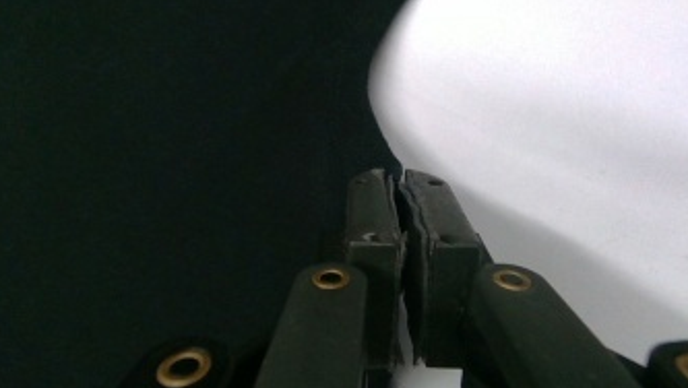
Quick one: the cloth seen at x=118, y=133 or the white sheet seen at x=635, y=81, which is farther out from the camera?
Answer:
The cloth
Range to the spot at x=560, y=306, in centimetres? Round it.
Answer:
6 cm
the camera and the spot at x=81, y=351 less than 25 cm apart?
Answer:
Yes
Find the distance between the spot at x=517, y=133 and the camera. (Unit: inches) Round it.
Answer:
6 in
